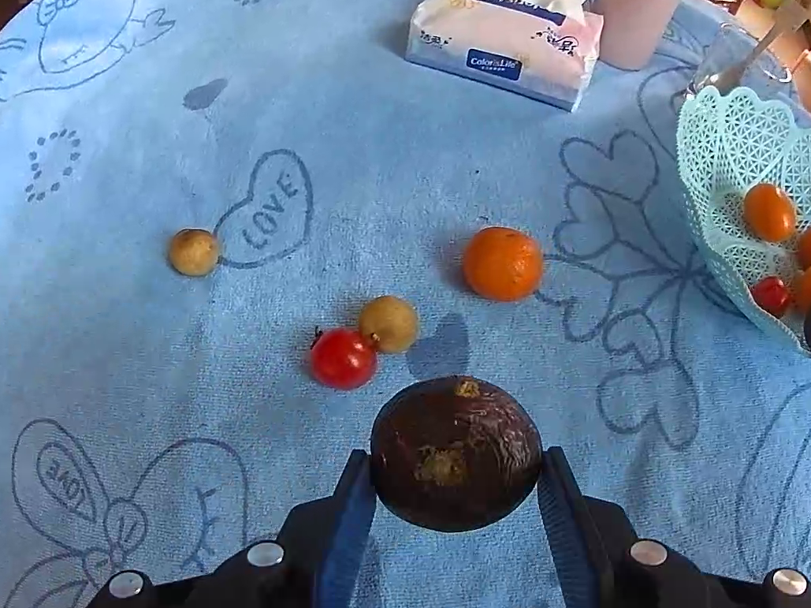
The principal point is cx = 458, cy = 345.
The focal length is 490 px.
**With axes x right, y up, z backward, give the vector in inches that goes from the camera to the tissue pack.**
[1.2, 7.9, -10.8]

